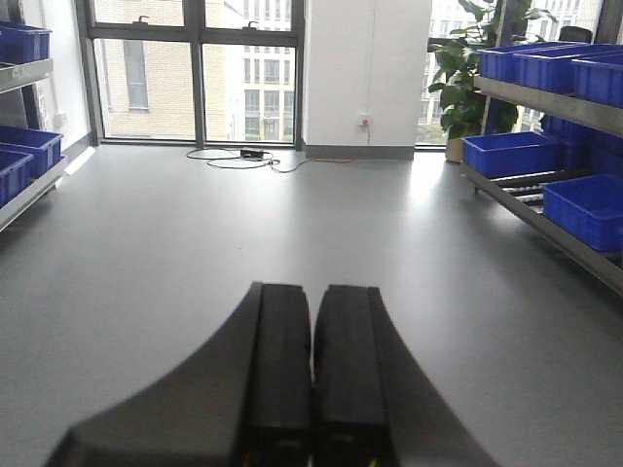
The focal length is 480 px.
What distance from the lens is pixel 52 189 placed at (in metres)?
2.864

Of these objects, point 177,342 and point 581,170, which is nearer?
point 177,342

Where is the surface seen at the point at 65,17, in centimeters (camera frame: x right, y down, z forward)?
(-163.3, -135.7, 335.6)

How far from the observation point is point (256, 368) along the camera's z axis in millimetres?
89

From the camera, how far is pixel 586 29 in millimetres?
3338

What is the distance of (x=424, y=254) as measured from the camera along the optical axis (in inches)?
86.93

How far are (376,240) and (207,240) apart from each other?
80.8 cm

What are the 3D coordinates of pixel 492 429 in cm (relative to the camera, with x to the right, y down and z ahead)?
(49.3, 56.2, 125.5)

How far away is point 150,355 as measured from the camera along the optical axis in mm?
1482

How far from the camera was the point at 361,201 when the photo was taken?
284.5cm

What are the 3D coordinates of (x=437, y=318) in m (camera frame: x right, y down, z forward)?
(0.486, 0.379, 1.722)

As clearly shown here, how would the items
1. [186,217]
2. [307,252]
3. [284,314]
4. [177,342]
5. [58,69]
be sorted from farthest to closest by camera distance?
1. [58,69]
2. [186,217]
3. [307,252]
4. [177,342]
5. [284,314]

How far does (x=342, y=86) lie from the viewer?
3.585 m

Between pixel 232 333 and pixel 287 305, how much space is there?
16 mm

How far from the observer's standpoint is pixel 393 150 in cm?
377.0

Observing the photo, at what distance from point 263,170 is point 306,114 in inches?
24.18

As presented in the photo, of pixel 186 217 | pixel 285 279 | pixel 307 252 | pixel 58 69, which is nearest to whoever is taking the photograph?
pixel 285 279

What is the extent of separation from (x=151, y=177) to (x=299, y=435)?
10.583 feet

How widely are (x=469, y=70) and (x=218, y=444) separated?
3840 mm

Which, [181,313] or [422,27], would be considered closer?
[181,313]

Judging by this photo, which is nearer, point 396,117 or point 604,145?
point 604,145

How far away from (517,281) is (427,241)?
466 millimetres

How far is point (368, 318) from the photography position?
0.346 feet
